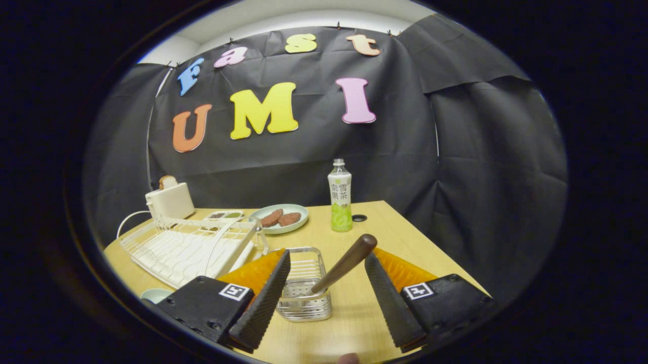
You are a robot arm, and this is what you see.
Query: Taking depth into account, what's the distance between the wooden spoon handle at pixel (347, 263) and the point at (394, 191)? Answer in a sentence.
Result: From the wooden spoon handle at pixel (347, 263) to the point at (394, 191) it is 71.1 centimetres.
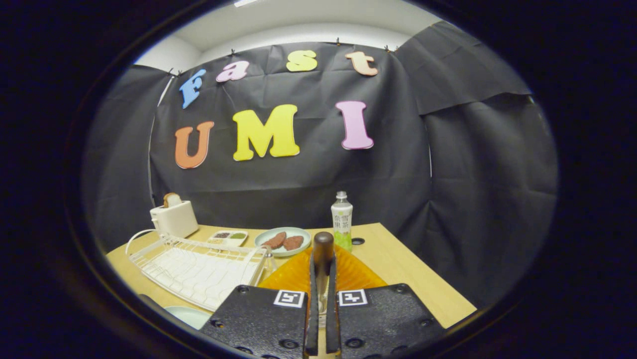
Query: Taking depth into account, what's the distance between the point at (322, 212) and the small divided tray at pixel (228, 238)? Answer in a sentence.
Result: From the point at (322, 212) to the small divided tray at pixel (228, 238) it is 45.9 centimetres.
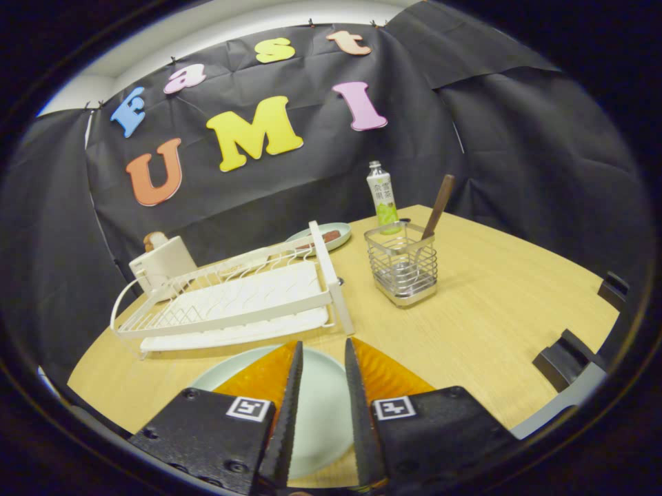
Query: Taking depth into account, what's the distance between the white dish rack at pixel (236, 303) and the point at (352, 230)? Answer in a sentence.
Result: From the white dish rack at pixel (236, 303) to the point at (352, 230) it is 46.6 centimetres.
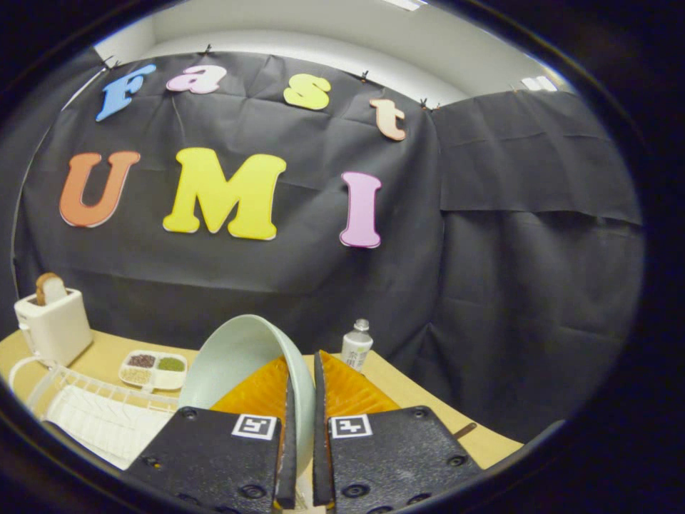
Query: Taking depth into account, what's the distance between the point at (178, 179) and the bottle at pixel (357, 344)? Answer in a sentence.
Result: From the point at (178, 179) to the bottle at pixel (357, 344) it is 69.4 centimetres.
